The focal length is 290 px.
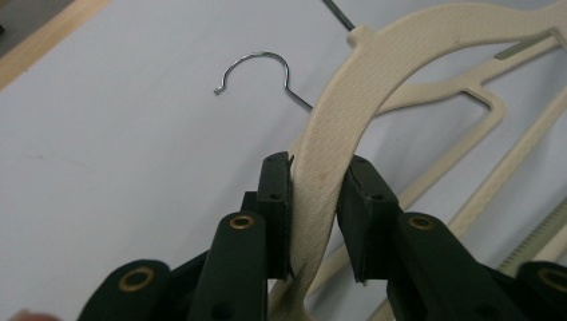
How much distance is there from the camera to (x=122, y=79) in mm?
226

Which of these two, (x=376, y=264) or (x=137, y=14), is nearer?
(x=376, y=264)

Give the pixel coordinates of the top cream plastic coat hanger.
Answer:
(373, 74)

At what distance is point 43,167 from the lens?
0.643 ft

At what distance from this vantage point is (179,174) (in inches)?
6.88

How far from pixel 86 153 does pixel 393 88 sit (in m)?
0.201

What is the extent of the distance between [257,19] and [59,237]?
20.3 cm

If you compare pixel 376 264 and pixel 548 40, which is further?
pixel 548 40

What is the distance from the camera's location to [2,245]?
0.565 ft

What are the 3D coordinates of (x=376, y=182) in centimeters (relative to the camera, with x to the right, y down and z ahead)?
(2.6, 0.6, 8.2)

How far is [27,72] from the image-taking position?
9.86 inches

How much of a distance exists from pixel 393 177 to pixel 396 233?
0.087 meters

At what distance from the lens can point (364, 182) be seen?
0.082 meters

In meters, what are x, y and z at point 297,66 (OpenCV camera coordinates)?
(0.009, -0.065, 0.200)

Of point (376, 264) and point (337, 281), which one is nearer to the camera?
point (376, 264)

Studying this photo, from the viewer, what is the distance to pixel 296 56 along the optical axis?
0.673ft

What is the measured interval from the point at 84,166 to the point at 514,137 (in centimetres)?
25.6

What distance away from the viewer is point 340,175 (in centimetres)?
8.8
